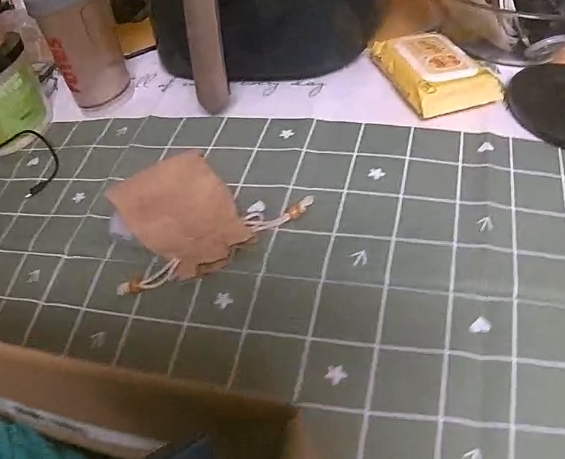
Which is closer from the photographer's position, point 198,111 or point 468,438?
point 468,438

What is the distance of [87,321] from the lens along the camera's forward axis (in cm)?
43.6

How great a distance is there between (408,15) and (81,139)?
0.438 meters

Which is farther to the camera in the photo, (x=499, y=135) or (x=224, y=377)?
(x=499, y=135)

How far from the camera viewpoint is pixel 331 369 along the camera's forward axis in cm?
37.2

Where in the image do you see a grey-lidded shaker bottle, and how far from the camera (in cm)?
(76, 27), 54.7 cm

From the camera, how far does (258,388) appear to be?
37.2cm

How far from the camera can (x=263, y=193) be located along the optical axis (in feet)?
1.633

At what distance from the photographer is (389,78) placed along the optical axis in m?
0.583

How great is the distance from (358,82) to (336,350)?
0.328m

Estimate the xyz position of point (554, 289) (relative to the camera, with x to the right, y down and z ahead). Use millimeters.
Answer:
(204, 43, 382)

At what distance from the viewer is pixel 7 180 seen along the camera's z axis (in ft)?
1.941

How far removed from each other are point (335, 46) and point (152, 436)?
18.41 inches

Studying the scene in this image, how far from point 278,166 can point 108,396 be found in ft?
1.093

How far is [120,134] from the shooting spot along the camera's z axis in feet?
1.979

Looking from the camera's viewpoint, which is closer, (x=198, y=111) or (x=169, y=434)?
(x=169, y=434)

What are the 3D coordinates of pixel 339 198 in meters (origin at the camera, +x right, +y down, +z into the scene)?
(0.049, -0.027, 0.479)

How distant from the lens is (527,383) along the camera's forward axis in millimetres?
338
